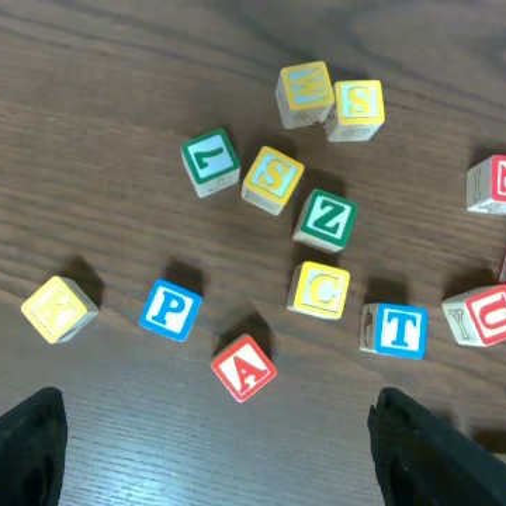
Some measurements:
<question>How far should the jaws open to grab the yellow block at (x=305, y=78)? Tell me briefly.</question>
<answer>Probably around 1.2 in.</answer>
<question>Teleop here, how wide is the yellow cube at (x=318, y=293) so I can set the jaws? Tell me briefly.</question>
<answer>Approximately 1.3 in.</answer>
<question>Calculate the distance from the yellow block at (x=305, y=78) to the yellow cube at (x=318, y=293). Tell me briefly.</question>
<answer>Best guess: 5.5 in.</answer>
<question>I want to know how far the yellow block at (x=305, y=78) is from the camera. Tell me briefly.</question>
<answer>The camera is 11.7 in from the yellow block at (x=305, y=78).</answer>
